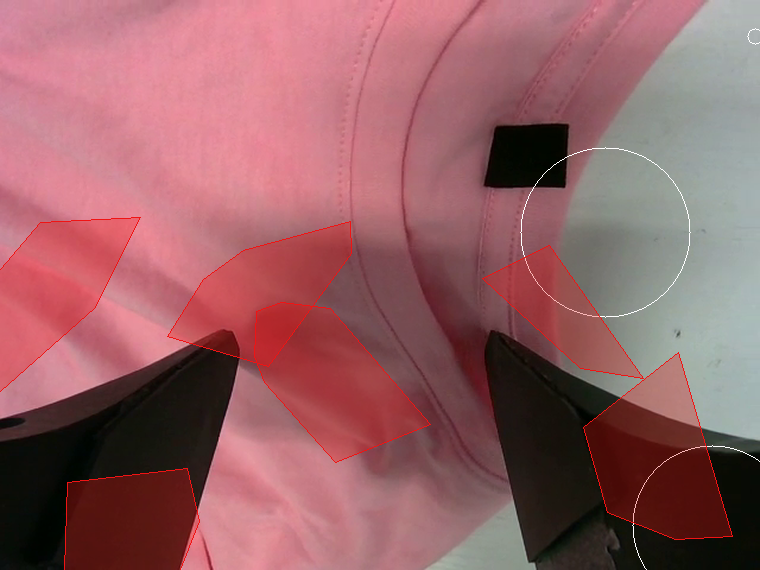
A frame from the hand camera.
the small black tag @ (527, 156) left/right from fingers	right: 5 centimeters
